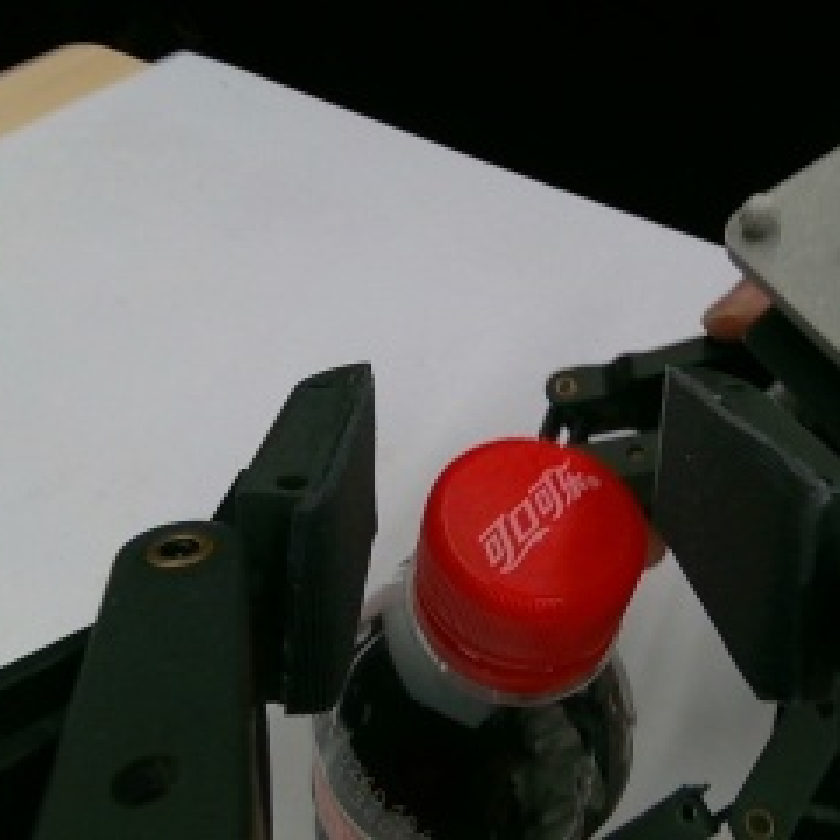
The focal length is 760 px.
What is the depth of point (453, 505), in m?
0.111
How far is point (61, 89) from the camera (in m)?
0.517
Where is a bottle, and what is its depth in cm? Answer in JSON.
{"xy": [474, 733], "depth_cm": 12.7}
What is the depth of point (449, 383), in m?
0.376
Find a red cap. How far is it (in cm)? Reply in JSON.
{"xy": [530, 561], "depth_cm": 10.7}
